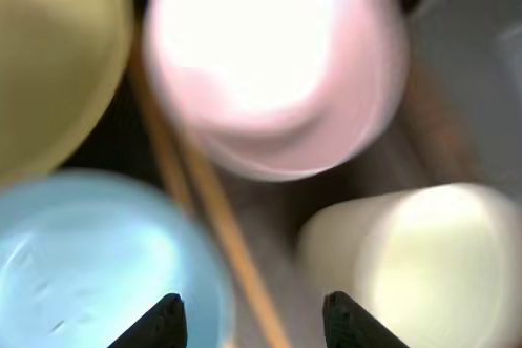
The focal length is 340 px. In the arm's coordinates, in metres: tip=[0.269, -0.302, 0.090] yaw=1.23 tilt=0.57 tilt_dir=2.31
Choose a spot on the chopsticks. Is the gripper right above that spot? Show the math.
Chopsticks: pixel (228, 253)
Where the gripper would land: (199, 257)
Error right in the image ~ 0.018 m
Error up in the image ~ 0.001 m
Image right, in the arm's axes = (cos(yaw), sin(yaw)) = (cos(1.23), sin(1.23)) = (0.334, 0.942)
Image up, in the arm's axes = (-sin(yaw), cos(yaw)) = (-0.942, 0.334)
Move = error right * image right + error up * image up = 0.018 * (0.334, 0.942) + 0.001 * (-0.942, 0.334) = (0.005, 0.017) m
Target = tip + move = (0.269, -0.302) + (0.005, 0.017) = (0.274, -0.285) m
Length of the move = sqrt(0.005**2 + 0.017**2) = 0.018 m
Lined up (within 0.02 m)? 0.018 < 0.02, so yes
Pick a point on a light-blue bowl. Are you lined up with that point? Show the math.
Light-blue bowl: pixel (39, 284)
Where the gripper would land: (199, 257)
Error right in the image ~ -0.077 m
Error up in the image ~ -0.010 m
Image right, in the arm's axes = (cos(yaw), sin(yaw)) = (cos(1.23), sin(1.23)) = (0.334, 0.942)
Image up, in the arm's axes = (-sin(yaw), cos(yaw)) = (-0.942, 0.334)
Move = error right * image right + error up * image up = -0.077 * (0.334, 0.942) + (-0.010) * (-0.942, 0.334) = (-0.016, -0.076) m
Target = tip + move = (0.269, -0.302) + (-0.016, -0.076) = (0.253, -0.378) m
Length of the move = sqrt((-0.016)**2 + (-0.076)**2) = 0.078 m
Lined up (within 0.02 m)? 0.078 >= 0.02, so no
